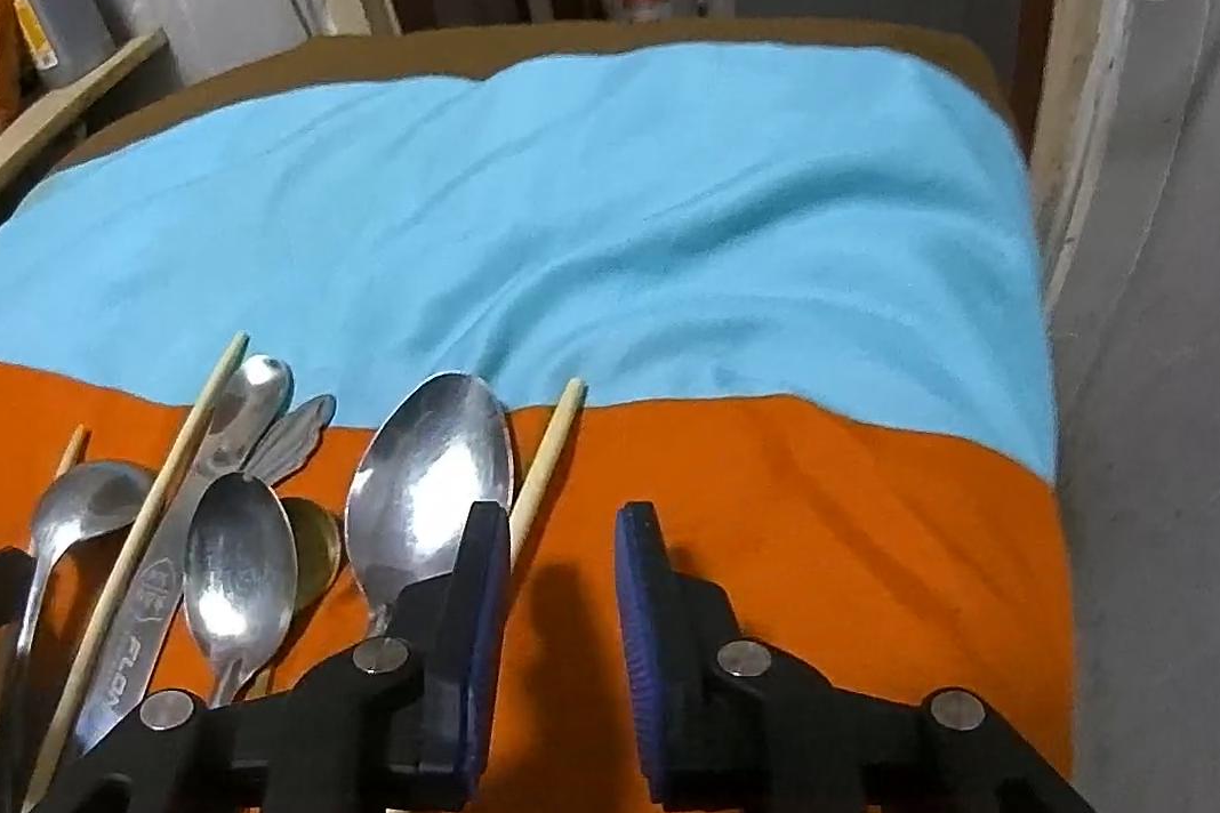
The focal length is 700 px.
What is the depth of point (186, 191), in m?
0.259
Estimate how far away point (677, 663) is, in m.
0.081
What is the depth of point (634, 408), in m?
0.165
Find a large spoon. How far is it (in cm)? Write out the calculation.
Location: (428, 482)
Edge pixels: (350, 564), (502, 406)
Apparent span = √((502 - 350)² + (564 - 406)²) = 219 px
Real span ≈ 5.1 cm
Distance from the camera = focal length × real span / apparent span = 700 × 5.1 / 219 = 16.3 cm
